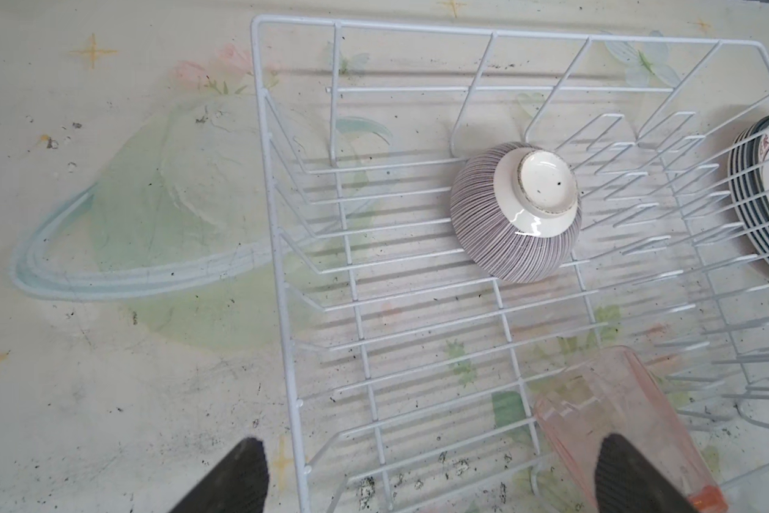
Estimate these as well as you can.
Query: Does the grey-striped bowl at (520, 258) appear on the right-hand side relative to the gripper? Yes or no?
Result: yes
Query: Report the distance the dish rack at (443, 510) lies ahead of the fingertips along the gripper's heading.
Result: about 11.4 centimetres
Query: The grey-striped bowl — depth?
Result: about 30.7 centimetres
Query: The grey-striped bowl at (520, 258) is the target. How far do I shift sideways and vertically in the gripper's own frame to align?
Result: right: 6.7 centimetres; down: 6.9 centimetres
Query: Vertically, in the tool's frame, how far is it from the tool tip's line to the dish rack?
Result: down: 20.8 centimetres
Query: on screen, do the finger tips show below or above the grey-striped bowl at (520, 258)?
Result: below
